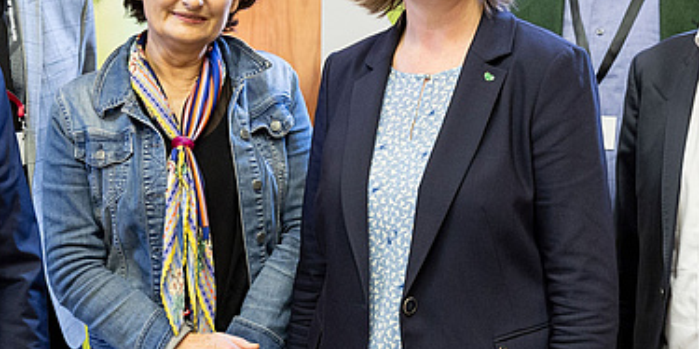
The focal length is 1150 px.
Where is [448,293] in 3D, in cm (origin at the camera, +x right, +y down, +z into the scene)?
(17, 20, 193)

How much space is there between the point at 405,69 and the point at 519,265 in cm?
43

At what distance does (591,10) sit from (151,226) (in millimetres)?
1282

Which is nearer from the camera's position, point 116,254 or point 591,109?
point 591,109

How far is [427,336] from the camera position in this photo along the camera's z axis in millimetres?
1935

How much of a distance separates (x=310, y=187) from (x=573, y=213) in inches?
21.6

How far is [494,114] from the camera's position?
195 cm

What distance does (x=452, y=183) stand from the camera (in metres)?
1.92

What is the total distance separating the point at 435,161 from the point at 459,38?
27 centimetres

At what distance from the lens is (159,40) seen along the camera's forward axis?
2395 millimetres

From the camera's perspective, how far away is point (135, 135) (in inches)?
91.6

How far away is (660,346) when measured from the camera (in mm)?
1990

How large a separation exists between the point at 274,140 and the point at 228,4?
299mm

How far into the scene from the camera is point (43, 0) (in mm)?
3136

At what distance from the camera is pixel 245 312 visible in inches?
89.8

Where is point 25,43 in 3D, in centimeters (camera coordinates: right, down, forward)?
(-83, -33, 303)

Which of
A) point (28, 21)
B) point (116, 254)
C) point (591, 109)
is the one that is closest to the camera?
point (591, 109)

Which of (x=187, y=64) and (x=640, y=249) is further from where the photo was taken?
(x=187, y=64)

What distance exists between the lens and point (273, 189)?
92.7 inches

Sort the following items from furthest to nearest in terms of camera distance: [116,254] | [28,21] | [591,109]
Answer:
[28,21], [116,254], [591,109]

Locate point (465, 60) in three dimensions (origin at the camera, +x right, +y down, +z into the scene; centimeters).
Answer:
(20, -20, 202)

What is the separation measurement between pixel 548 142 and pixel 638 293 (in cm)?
33

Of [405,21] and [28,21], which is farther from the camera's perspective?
[28,21]
